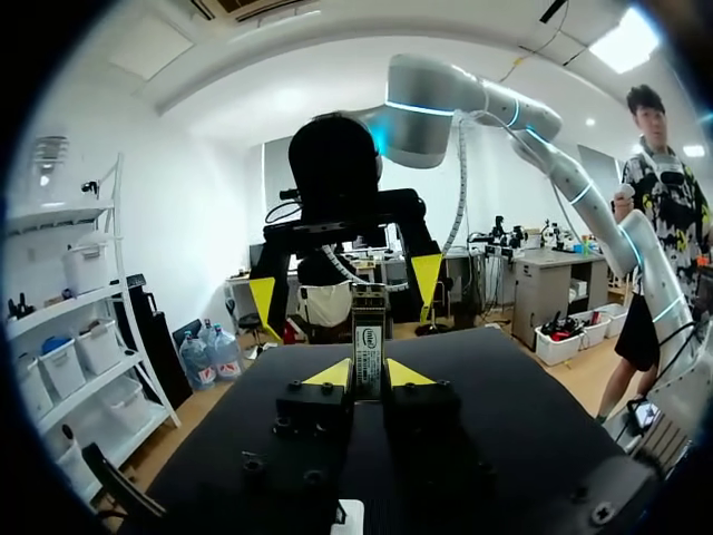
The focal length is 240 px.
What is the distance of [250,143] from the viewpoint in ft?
8.889

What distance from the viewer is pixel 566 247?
210.1cm

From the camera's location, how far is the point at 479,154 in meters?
2.608

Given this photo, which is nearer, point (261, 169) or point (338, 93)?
point (338, 93)

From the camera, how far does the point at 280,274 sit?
173 millimetres

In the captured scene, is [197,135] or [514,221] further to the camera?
[514,221]

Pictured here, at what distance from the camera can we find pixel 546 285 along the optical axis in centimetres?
145.5

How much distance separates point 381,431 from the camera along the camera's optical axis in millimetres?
306

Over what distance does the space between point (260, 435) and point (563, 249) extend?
316.9cm

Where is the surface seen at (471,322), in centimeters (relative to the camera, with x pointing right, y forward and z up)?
(109.1, 224.5, -52.3)

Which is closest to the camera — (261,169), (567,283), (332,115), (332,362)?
(332,115)

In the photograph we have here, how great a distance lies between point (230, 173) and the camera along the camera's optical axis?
100.25 inches

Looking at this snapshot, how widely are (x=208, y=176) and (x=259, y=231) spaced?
1.111 meters

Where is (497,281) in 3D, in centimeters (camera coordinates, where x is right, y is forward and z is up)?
(158.1, 254.4, -10.7)

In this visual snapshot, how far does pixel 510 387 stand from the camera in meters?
0.341

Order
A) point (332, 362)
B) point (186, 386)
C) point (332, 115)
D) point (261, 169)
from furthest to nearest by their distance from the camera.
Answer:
point (261, 169), point (186, 386), point (332, 362), point (332, 115)

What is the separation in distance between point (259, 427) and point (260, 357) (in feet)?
0.952

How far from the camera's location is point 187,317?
5.875 feet

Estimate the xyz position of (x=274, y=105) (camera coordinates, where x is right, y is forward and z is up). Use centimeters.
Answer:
(-110.0, 210.0, 198.4)

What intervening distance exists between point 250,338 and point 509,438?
2864 mm

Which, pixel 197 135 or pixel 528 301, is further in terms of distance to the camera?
pixel 197 135

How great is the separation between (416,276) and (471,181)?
10.233ft

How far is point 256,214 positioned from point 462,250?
9.126ft
